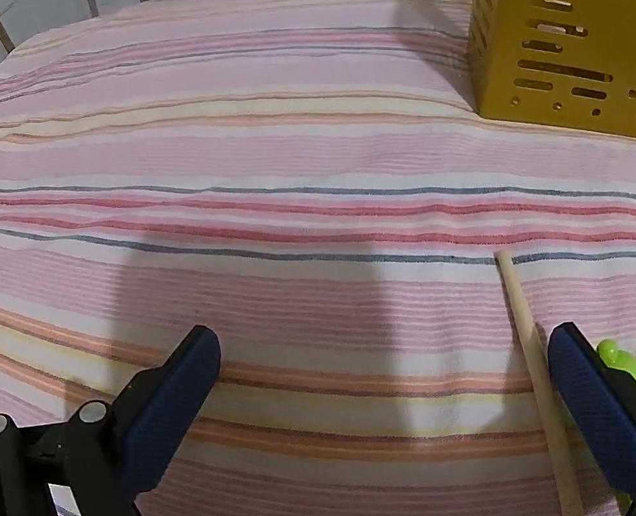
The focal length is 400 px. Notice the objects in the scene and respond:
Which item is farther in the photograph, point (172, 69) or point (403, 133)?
point (172, 69)

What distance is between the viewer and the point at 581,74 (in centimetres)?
14.0

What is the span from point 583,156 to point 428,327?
0.369 feet

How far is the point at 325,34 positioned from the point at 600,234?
201 mm

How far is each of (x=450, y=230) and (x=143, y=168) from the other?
14.0 cm

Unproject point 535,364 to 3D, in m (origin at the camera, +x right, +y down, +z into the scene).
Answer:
(0.064, 0.034, 0.106)

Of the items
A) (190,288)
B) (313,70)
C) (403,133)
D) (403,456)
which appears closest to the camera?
(403,456)

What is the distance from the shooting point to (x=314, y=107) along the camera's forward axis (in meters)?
0.185

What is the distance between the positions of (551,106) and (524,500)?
0.555 feet

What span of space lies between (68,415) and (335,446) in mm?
94

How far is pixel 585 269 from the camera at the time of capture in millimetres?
119

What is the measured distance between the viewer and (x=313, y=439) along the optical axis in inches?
4.16

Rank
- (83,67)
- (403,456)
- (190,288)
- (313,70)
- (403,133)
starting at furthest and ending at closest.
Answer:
(83,67)
(313,70)
(403,133)
(190,288)
(403,456)

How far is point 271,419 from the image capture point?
0.361 feet

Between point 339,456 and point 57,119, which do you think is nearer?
point 339,456

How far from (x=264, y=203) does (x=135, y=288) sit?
0.197 feet

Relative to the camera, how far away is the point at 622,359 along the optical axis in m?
0.089

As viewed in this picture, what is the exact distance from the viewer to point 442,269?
0.426 ft

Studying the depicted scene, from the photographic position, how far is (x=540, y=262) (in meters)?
0.124

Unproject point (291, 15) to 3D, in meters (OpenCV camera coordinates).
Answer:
(-0.025, -0.173, 0.252)

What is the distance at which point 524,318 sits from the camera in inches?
4.51

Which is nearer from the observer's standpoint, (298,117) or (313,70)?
(298,117)

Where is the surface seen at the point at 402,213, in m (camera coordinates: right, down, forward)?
(0.031, -0.016, 0.144)
